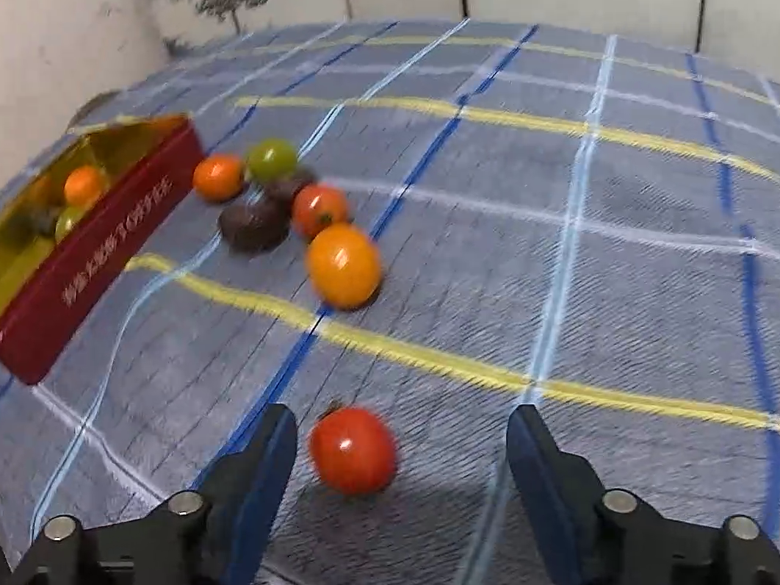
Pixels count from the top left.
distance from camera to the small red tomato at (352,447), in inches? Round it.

about 6 inches

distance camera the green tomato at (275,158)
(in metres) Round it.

about 0.28 metres

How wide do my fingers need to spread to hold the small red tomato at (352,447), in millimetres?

about 30 millimetres

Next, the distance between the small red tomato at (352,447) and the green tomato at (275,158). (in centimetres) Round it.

about 21 centimetres

